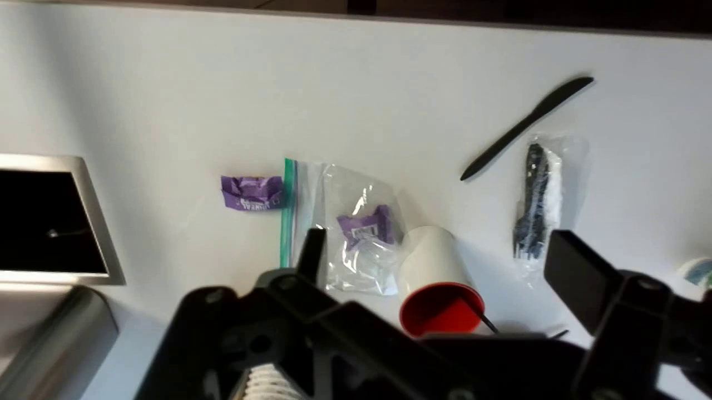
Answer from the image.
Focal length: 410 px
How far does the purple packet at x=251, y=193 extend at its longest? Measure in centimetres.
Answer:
Around 6.9 centimetres
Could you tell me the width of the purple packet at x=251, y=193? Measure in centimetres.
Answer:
Around 4.0 centimetres
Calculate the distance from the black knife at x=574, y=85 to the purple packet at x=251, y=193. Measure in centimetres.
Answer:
Around 36.0 centimetres
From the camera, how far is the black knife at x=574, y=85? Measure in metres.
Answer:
Around 0.403 metres
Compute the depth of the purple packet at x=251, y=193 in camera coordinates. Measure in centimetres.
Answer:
Around 47.1 centimetres
